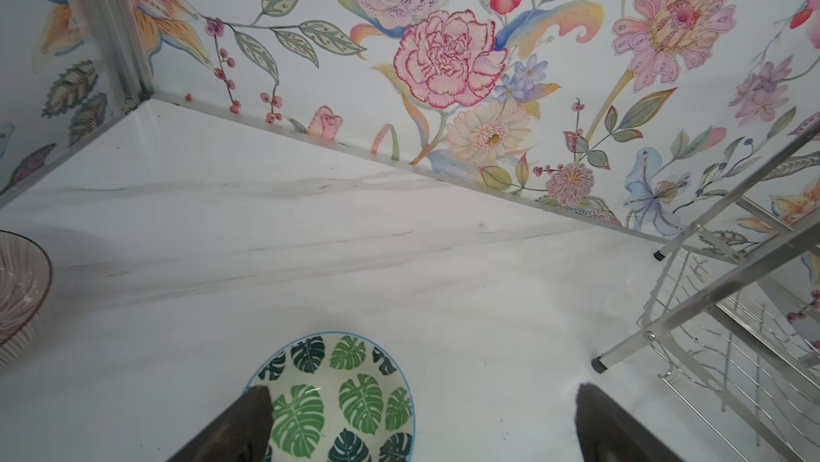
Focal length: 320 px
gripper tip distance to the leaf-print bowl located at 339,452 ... 0.21 metres.
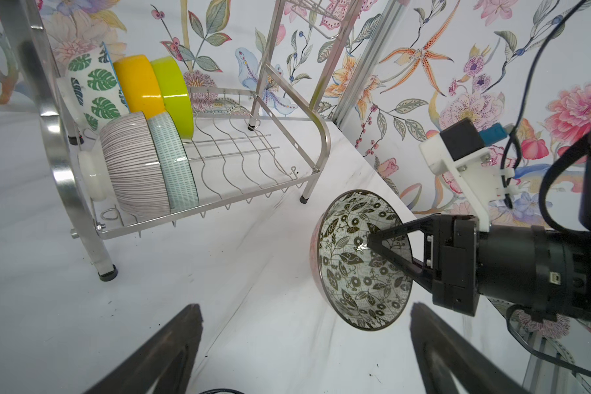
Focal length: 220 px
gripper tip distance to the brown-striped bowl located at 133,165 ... 0.21 metres.
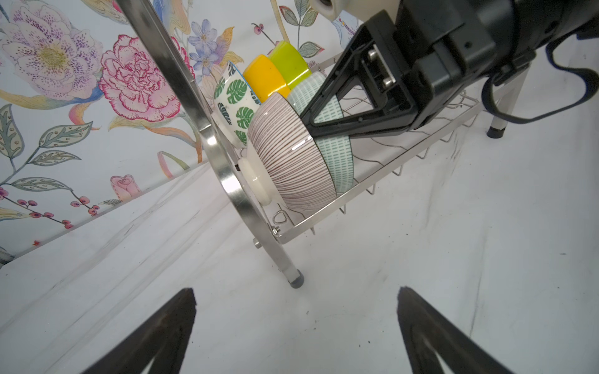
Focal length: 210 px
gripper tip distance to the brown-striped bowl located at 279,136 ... 0.10 metres.
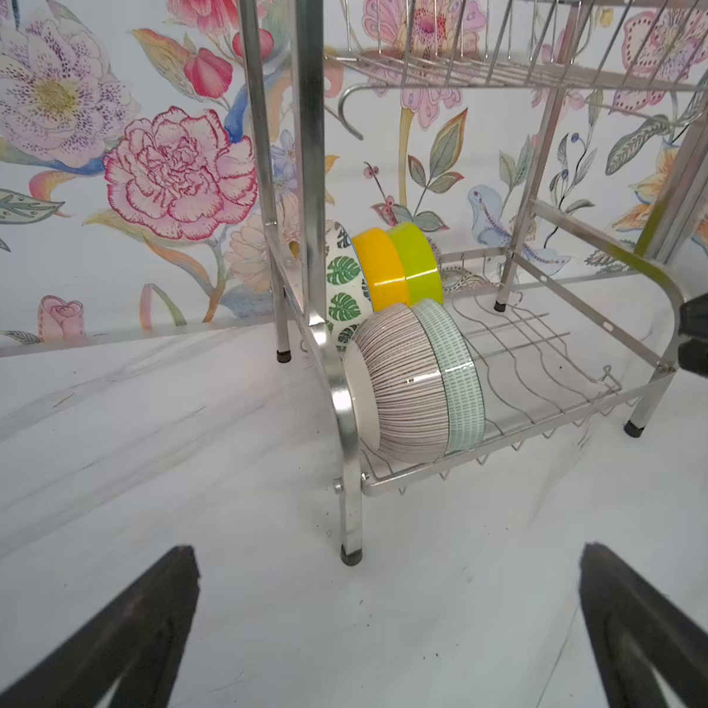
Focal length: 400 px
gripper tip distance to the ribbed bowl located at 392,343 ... 0.17 metres.
